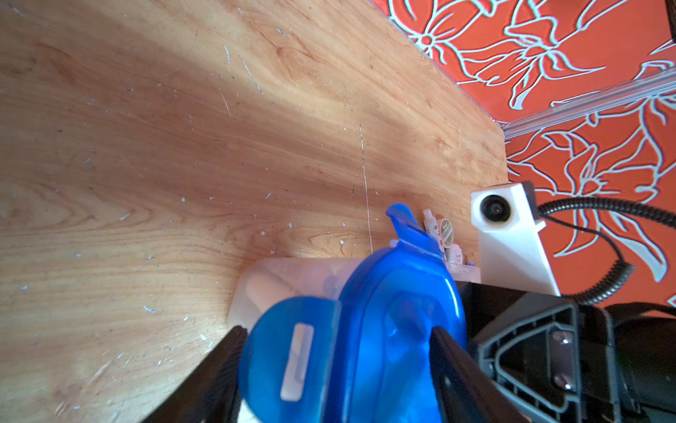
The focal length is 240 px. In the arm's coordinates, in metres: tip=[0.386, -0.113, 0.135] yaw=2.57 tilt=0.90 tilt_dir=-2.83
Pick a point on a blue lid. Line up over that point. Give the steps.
Blue lid: at (367, 373)
Where the gripper would land: (341, 338)
Offset right in the image ≈ -0.001 m
Offset up in the image ≈ -0.006 m
Image right, in the arm's axes = (cos(yaw), sin(yaw)) = (cos(2.57), sin(2.57)) = (-0.841, 0.541)
Image up, in the arm's axes = (-sin(yaw), cos(yaw)) = (-0.541, -0.841)
Move = offset right · image right + offset up · image up = -0.001 · (-0.841, 0.541) + (-0.006) · (-0.541, -0.841) = (0.004, 0.005) m
Target = tip + move = (0.386, -0.113) + (0.004, 0.005) = (0.390, -0.108) m
Distance to move = √(0.004² + 0.005²) = 0.006 m
Lined up before the move (within 0.02 m)? 0.006 < 0.02, so yes
